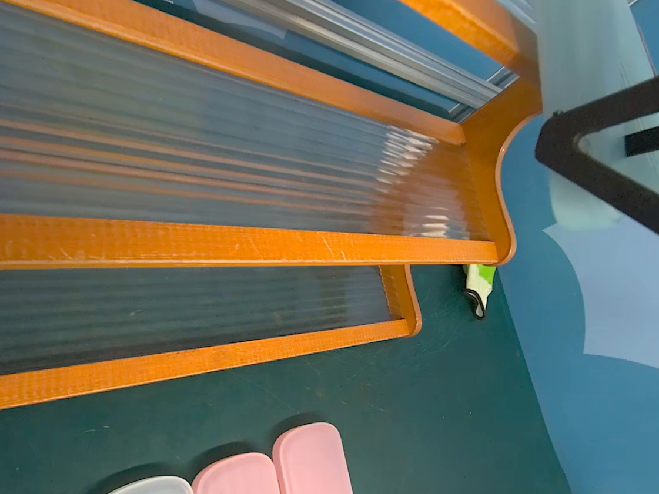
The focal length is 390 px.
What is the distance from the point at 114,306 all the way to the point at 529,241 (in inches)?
25.93

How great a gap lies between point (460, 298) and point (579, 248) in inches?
8.85

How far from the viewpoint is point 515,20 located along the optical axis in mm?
185

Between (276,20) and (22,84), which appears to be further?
(276,20)

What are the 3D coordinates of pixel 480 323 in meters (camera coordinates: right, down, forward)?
(0.235, 0.117, 0.613)

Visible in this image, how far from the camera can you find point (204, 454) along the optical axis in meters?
0.31

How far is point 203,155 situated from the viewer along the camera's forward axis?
23.2 centimetres

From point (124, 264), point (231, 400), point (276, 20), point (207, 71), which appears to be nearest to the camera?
point (124, 264)

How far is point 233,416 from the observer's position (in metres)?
0.34

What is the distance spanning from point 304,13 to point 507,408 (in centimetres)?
57.1

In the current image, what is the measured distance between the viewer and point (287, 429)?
364mm

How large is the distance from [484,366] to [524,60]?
0.49 metres

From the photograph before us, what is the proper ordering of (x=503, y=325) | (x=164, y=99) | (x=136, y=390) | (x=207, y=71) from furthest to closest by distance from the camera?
(x=503, y=325) → (x=136, y=390) → (x=207, y=71) → (x=164, y=99)

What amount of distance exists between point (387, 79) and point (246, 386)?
42.8 centimetres

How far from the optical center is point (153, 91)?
0.23 meters

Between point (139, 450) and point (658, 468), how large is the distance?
72.4cm

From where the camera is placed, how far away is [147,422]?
0.29 metres

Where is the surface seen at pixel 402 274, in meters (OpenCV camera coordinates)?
(0.089, 0.034, 0.481)

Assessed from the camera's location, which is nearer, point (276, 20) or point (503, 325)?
point (276, 20)

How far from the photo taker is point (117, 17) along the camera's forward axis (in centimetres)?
22.2

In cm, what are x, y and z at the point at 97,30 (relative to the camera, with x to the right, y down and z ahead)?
(-12.0, -10.3, 21.6)

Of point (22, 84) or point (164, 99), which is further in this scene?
point (164, 99)

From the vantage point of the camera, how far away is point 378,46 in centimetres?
52.0
